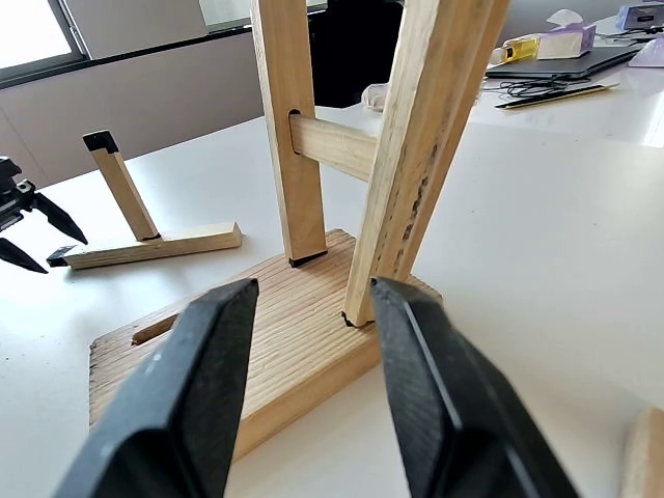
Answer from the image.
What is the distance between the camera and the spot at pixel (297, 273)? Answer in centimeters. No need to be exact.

approximately 25cm

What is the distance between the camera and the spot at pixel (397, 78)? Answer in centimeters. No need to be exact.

approximately 12cm

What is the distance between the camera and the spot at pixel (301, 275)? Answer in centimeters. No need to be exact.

approximately 25cm

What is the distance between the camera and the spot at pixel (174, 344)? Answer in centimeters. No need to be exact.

approximately 7cm

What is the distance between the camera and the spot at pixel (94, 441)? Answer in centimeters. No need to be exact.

approximately 5cm

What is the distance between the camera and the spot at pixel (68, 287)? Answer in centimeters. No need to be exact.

approximately 35cm

